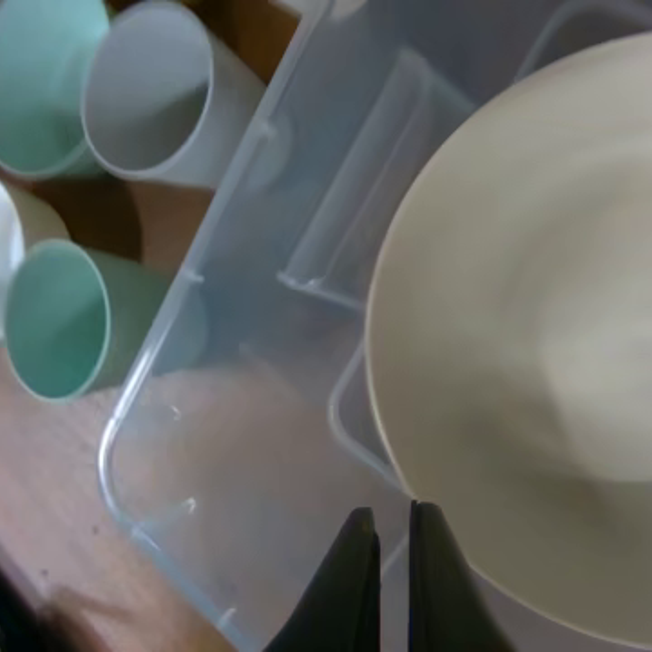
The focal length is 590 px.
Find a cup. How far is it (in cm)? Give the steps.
Pixel: (172, 93)
Edges: (93, 63), (241, 135)
Apparent size = √((241 − 93)² + (135 − 63)²) = 165 px
Physical size ≈ 7.6 cm
Distance = focal length × physical size ÷ apparent size = 590 × 7.6 ÷ 165 = 27.2 cm
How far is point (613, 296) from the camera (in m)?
0.235
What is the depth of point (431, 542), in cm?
7.8
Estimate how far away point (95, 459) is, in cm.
38.0
